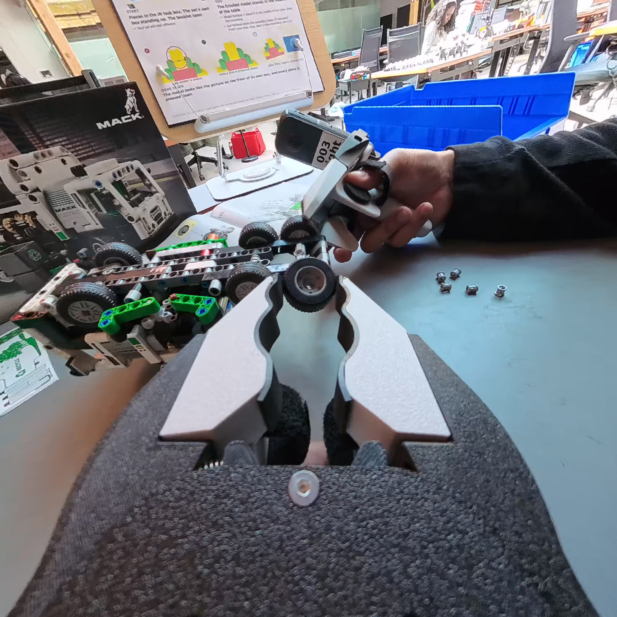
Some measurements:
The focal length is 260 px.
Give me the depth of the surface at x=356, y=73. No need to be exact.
244 centimeters
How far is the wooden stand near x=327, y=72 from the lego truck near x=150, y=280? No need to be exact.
53 centimeters
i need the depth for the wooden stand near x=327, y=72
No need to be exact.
48 centimeters
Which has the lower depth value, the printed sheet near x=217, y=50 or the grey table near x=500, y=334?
The grey table
